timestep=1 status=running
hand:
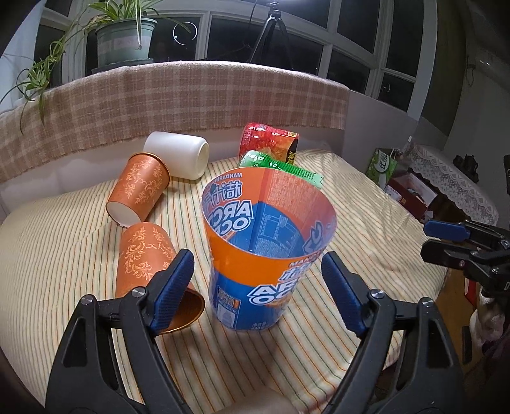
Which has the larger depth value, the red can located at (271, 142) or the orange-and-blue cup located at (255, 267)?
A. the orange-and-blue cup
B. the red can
B.
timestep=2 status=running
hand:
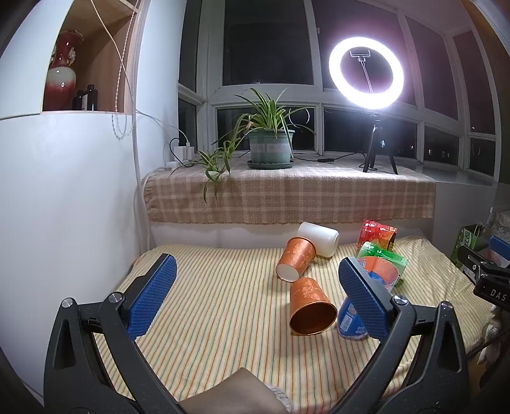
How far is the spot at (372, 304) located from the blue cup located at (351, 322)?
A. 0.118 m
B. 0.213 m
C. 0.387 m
B.
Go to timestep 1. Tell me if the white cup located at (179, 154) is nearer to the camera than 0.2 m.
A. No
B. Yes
A.
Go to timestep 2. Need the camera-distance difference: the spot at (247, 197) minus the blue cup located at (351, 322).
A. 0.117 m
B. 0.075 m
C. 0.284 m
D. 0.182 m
C.
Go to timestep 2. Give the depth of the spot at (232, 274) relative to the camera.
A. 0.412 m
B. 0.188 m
A.
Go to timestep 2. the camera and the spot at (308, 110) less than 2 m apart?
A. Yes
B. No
A.
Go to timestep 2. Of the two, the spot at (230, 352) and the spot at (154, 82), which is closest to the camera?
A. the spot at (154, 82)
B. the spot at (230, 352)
B.
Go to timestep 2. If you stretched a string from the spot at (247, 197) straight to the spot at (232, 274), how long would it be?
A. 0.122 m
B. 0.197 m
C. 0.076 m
B.
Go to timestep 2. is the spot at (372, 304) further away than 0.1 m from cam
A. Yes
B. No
B.
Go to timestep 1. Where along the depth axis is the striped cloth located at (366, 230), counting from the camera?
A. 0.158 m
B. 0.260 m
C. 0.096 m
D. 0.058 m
B.
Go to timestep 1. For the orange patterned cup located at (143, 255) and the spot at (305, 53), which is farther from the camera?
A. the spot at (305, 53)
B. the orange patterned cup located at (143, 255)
A.
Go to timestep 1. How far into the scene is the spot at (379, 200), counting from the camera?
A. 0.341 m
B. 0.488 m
A.
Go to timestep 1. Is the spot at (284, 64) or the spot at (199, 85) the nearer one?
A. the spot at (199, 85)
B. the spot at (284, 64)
A.
